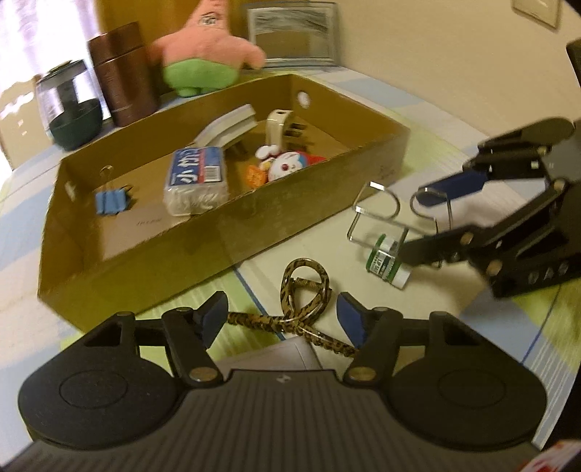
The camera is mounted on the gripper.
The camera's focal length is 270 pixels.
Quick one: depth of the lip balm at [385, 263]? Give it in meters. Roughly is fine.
About 0.18 m

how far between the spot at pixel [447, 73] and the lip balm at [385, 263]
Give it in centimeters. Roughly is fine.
About 43 cm

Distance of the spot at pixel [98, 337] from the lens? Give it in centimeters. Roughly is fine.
About 7 cm

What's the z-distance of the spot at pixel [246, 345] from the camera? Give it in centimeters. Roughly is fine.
About 17 cm

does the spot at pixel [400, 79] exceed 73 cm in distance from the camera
Nope

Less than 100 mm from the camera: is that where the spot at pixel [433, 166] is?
Nope

